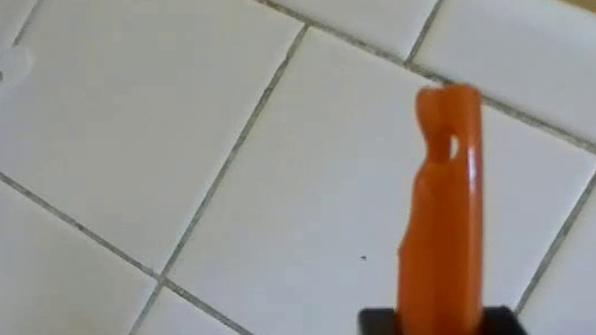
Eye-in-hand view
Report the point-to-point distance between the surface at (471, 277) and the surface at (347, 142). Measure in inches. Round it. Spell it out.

five inches

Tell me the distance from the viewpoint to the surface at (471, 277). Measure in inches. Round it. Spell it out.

six inches

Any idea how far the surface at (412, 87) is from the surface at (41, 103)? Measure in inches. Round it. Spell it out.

six inches

